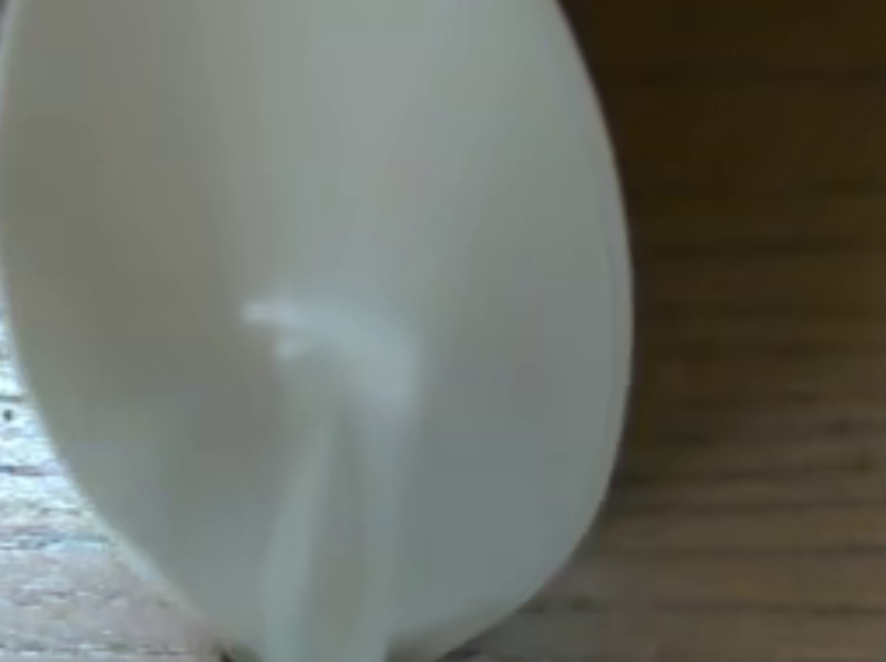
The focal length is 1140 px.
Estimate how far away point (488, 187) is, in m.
0.074
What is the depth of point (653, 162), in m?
0.073
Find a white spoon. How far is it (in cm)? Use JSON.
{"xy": [313, 253], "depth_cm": 7.6}
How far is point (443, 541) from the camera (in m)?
0.087
